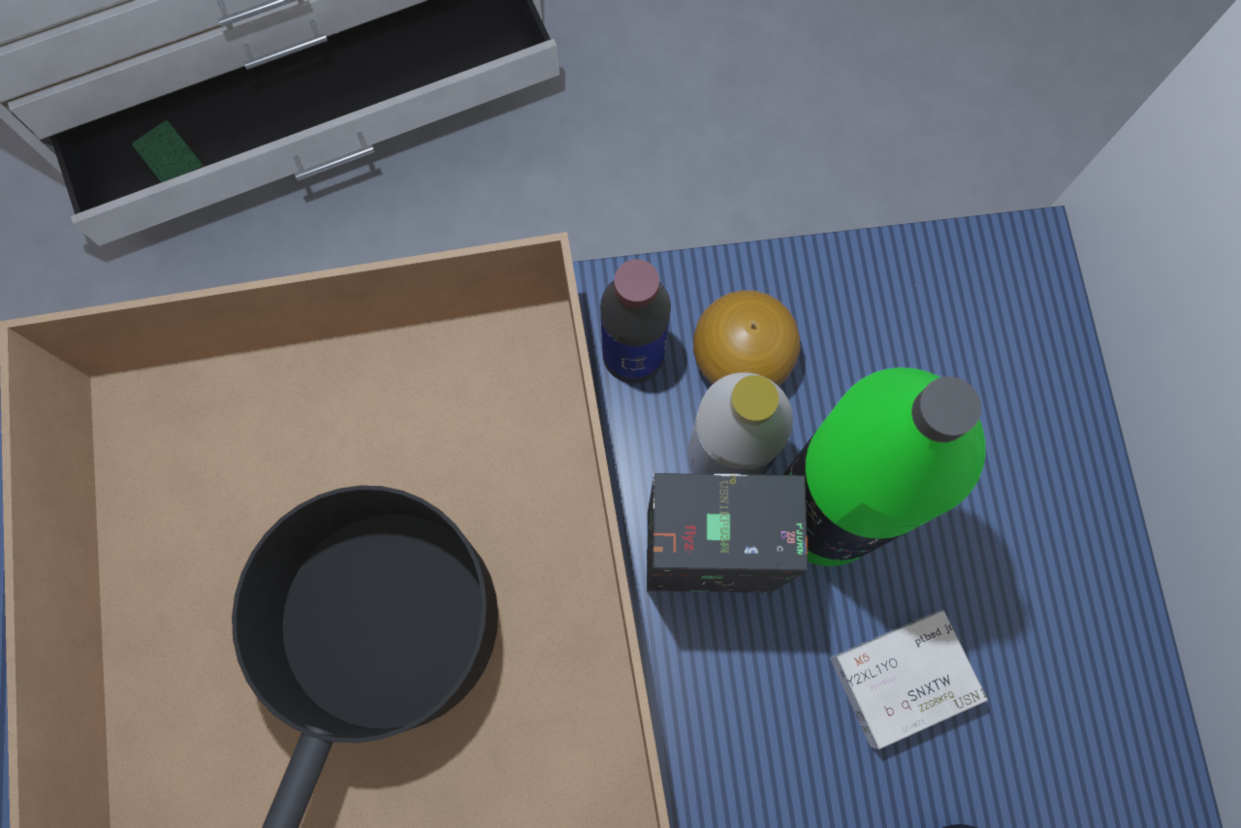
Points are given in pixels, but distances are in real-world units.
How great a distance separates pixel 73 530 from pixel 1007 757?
27.91 inches

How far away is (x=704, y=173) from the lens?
164.6cm

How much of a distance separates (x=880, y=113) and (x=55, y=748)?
57.05 inches

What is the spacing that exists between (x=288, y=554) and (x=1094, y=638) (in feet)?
1.987

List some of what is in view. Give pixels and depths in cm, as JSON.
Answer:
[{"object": "box", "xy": [725, 532], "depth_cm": 64.6}, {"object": "pot", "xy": [360, 624], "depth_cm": 78.0}]

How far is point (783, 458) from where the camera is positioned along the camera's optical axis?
32.29 inches

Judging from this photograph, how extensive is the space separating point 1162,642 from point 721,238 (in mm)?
978

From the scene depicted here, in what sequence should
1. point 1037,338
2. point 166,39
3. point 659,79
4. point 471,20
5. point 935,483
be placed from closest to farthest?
point 935,483 → point 1037,338 → point 166,39 → point 471,20 → point 659,79

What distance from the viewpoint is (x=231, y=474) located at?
32.00 inches

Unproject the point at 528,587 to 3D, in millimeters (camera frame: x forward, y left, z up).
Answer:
(791, 70, -132)

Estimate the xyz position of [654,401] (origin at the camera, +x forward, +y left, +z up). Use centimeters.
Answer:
(83.2, -2.8, 1.0)

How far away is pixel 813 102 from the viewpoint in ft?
5.507

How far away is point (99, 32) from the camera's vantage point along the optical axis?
4.262ft

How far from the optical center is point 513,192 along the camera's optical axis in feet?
5.370

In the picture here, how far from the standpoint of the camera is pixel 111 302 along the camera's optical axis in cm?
158.9

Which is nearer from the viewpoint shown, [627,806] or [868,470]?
[868,470]

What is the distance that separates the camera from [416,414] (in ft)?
2.708

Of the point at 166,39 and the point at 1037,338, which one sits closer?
the point at 1037,338
